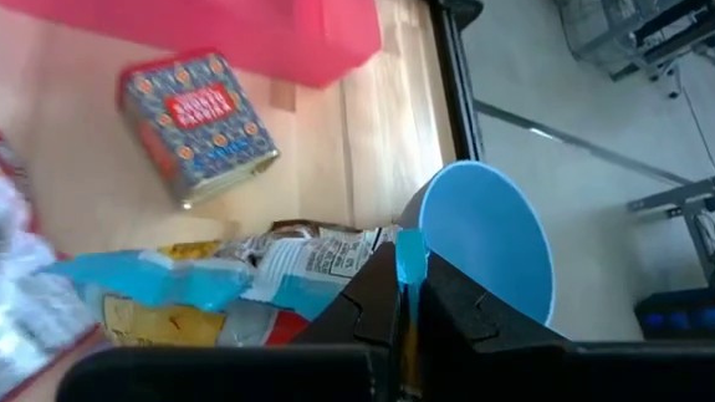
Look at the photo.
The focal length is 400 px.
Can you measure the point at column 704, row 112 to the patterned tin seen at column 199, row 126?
Approximately 5.191 meters

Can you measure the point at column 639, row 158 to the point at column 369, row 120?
Approximately 3.277 meters

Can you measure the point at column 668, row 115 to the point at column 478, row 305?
Approximately 4.567 meters

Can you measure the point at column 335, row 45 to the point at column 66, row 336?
Approximately 0.237 meters

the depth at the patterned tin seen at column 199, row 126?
Approximately 0.242 meters

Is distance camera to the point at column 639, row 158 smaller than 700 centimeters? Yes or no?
Yes

